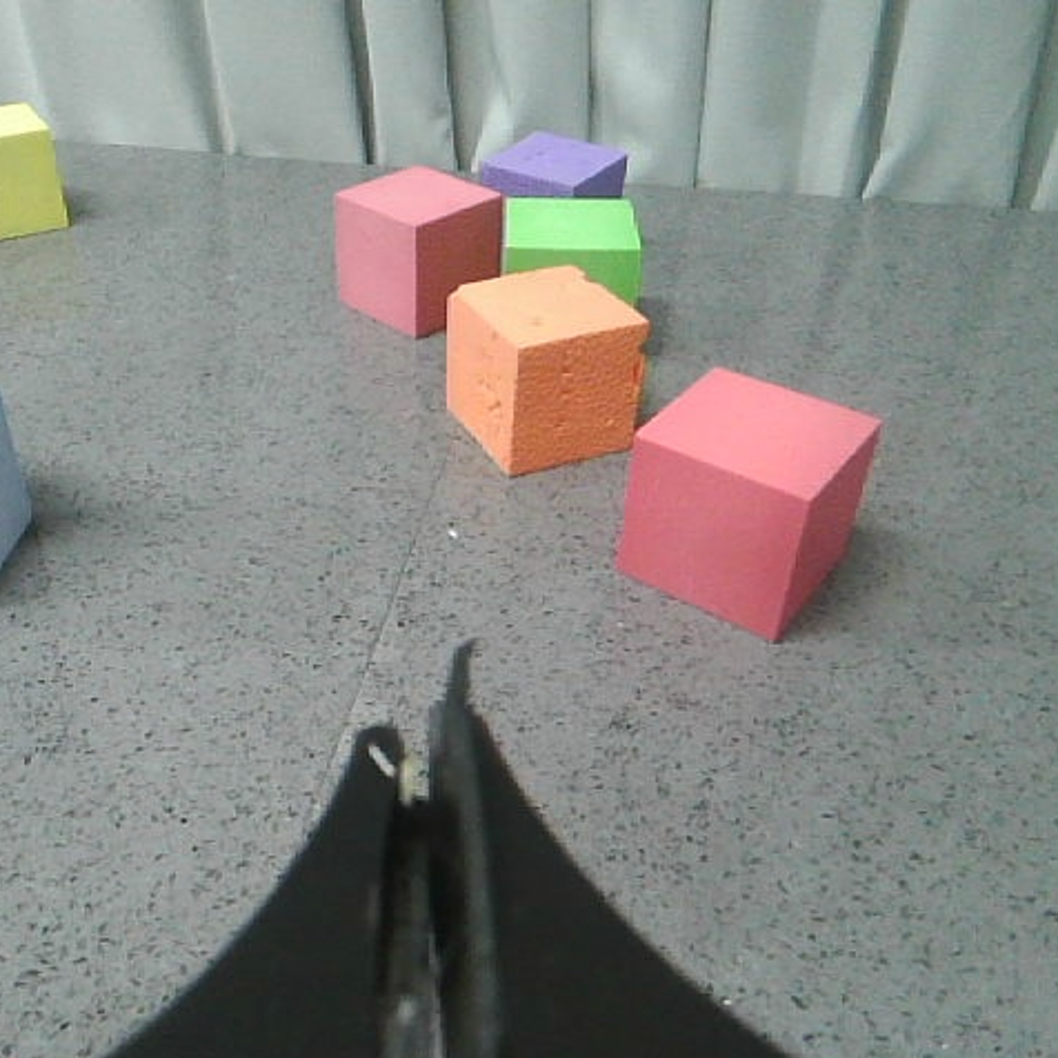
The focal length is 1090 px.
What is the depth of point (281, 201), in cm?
70.7
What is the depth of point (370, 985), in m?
0.069
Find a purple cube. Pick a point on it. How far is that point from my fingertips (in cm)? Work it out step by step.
Where the fingertips would meet: at (432, 807), depth ≈ 11.7 cm
Purple cube: at (552, 165), depth ≈ 58.3 cm
Ahead = object depth - fingertip depth = 58.3 - 11.7 = 46.6 cm
Right of the fingertips ≈ 7.6 cm
Down from the fingertips ≈ -21.4 cm
Total distance = √(ahead² + right² + down²) = √(46.6² + 7.6² + (-21.4)²) = 51.8 cm
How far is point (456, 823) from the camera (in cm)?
9.2
